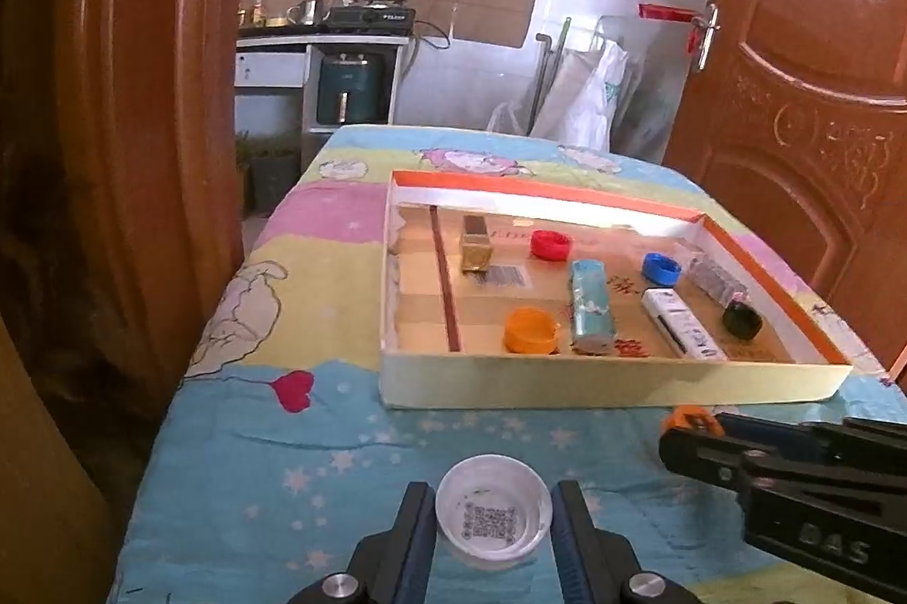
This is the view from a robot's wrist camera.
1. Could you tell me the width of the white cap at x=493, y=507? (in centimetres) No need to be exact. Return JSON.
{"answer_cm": 3}
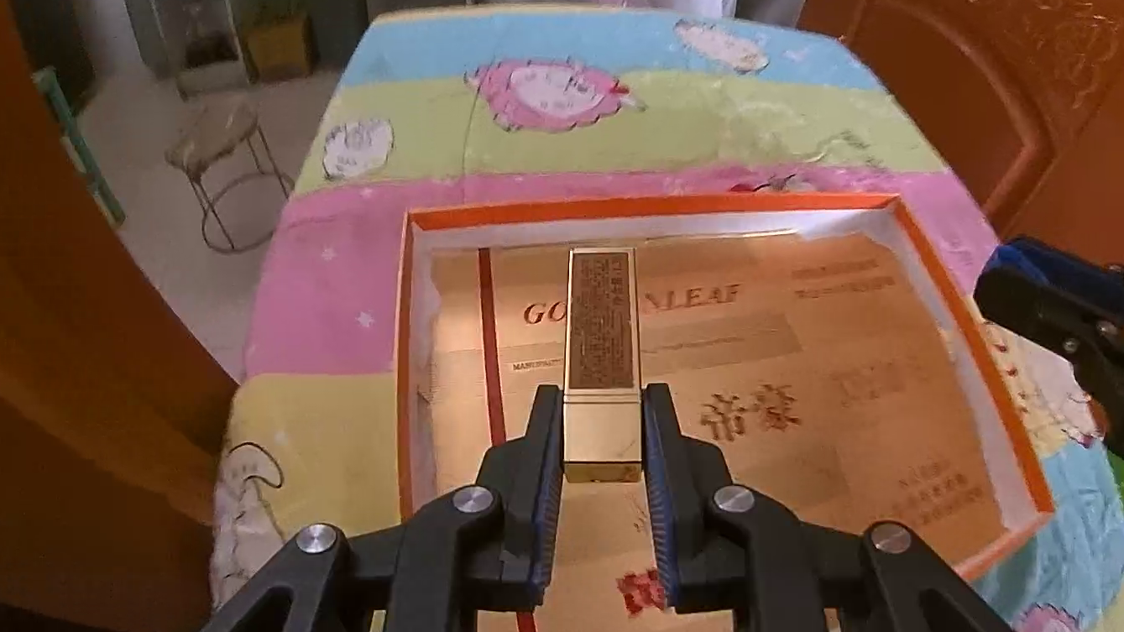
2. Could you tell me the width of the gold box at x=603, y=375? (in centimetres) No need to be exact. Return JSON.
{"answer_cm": 2}
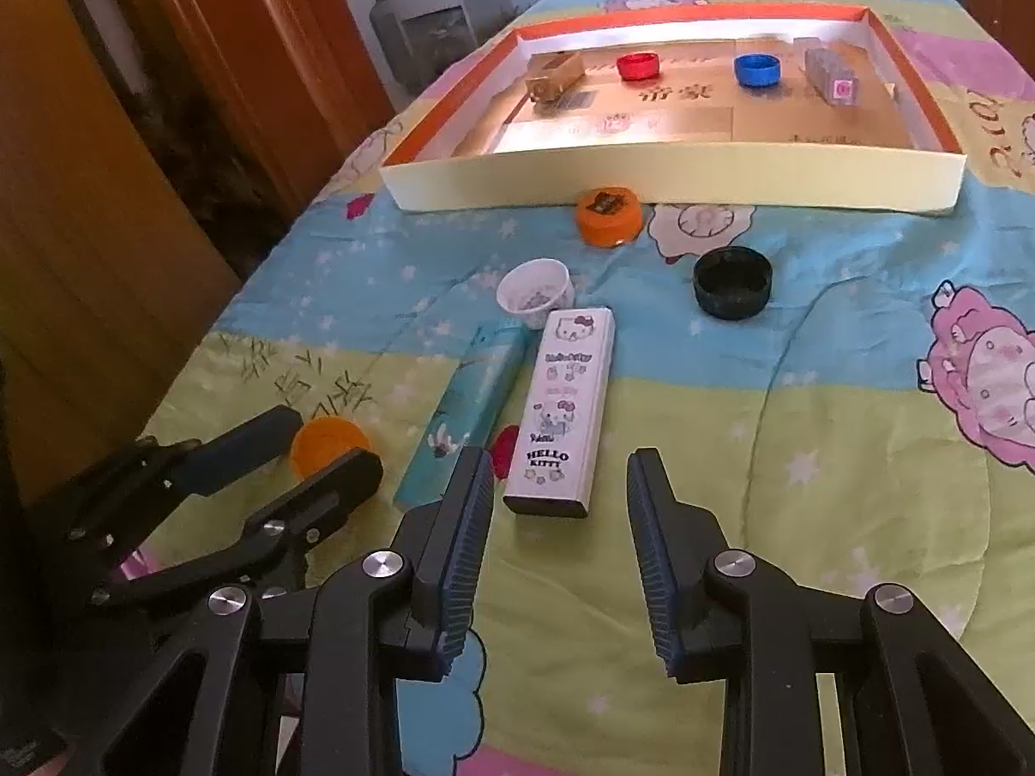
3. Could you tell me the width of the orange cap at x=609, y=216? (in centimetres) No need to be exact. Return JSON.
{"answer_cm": 3}
